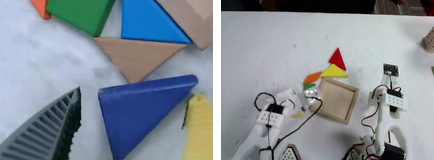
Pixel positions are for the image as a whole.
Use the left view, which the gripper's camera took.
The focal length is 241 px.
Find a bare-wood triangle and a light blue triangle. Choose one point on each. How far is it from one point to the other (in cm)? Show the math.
Bare-wood triangle: pixel (137, 57), depth ≈ 11.9 cm
Light blue triangle: pixel (148, 14), depth ≈ 11.5 cm
Difference across the image ≈ 2.1 cm
Depth difference = 11.9 − 11.5 = 0.4 cm
Distance = √(difference across the image² + depth difference²) = √(2.1² + 0.4²) = 2.1 cm
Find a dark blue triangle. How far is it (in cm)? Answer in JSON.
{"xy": [137, 113], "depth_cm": 11.6}
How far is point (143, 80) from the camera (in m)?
0.127
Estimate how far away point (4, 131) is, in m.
0.174
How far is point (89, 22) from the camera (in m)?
0.126
